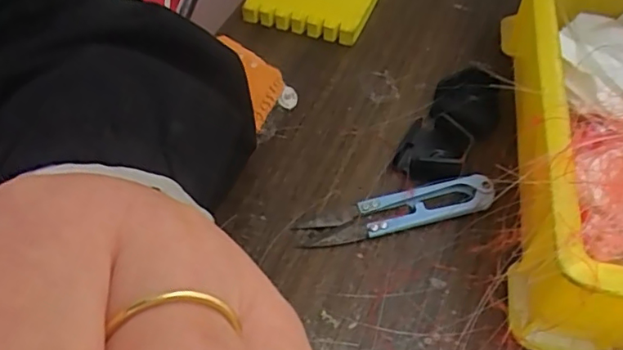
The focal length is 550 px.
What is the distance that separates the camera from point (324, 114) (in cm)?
32.9

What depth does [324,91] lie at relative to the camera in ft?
1.119

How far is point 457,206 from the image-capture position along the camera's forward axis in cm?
28.0

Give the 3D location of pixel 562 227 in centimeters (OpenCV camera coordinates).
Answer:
(8.8, 1.8, 19.3)

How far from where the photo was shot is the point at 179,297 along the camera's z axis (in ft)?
0.249

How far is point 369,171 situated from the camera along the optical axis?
0.985 ft

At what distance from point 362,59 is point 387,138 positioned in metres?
0.073

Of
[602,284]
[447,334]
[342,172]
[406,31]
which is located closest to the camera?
[602,284]

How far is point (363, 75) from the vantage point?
0.350m

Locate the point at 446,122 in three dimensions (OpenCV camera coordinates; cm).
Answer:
(7.4, -2.9, 30.4)

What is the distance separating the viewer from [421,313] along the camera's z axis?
0.825 ft

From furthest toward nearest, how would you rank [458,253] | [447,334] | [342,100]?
[342,100] → [458,253] → [447,334]

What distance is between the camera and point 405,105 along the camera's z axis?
327mm

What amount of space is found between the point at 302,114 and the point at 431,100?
7.5cm

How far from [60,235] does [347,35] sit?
0.997 feet

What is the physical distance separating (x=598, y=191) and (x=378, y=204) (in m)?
0.101

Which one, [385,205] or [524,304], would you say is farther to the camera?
[385,205]

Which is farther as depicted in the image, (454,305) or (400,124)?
(400,124)

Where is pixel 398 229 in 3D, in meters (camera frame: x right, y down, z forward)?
(0.044, 0.027, 0.277)

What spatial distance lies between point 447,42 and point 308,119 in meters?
0.117

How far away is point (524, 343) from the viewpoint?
23.5cm

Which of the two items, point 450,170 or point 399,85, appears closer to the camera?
point 450,170
